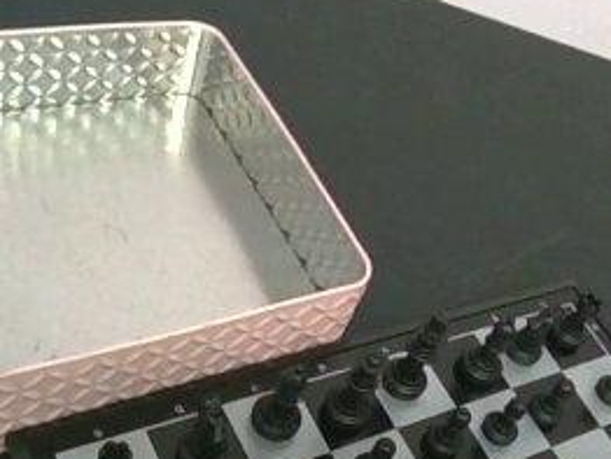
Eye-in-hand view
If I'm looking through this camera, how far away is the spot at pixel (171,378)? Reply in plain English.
Measured from the camera, the spot at pixel (171,378) is 35 cm away.
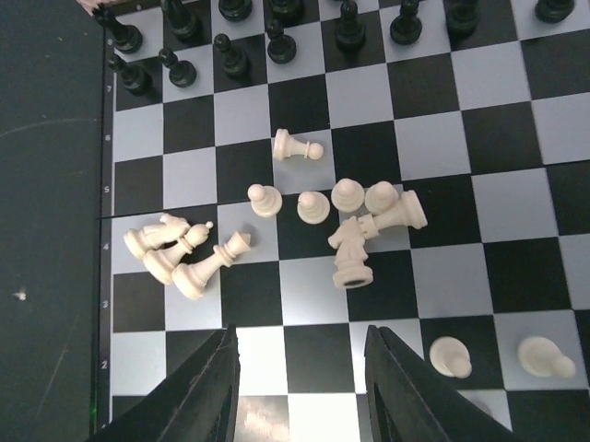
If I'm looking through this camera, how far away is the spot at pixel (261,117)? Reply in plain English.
Measured from the camera, the spot at pixel (261,117) is 19 cm away.
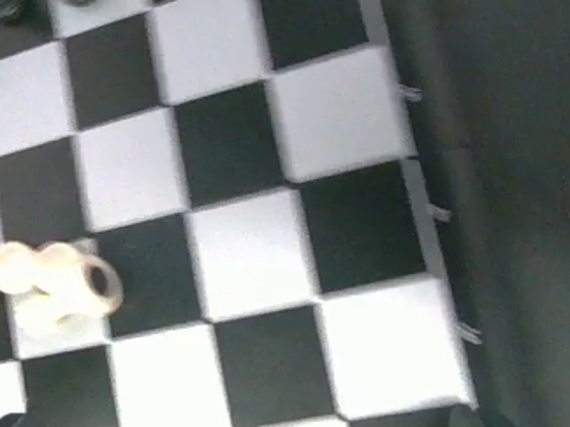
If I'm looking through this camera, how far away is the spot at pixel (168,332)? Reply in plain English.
Measured from the camera, the spot at pixel (168,332) is 20 cm away.
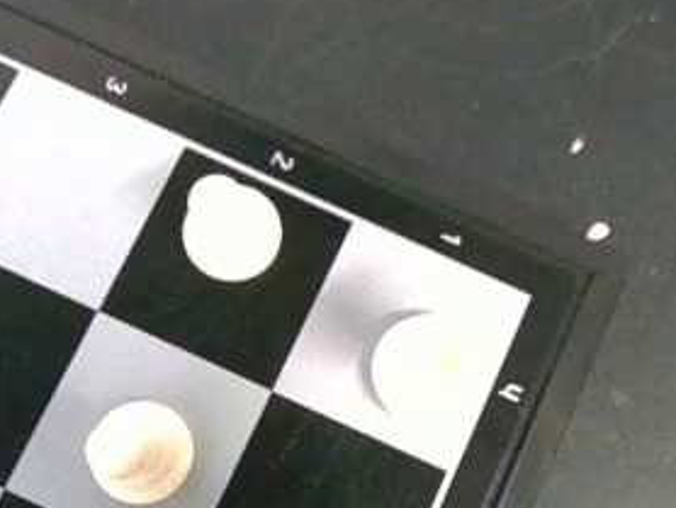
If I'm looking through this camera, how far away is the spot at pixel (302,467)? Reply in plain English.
Measured from the camera, the spot at pixel (302,467) is 15 cm away.
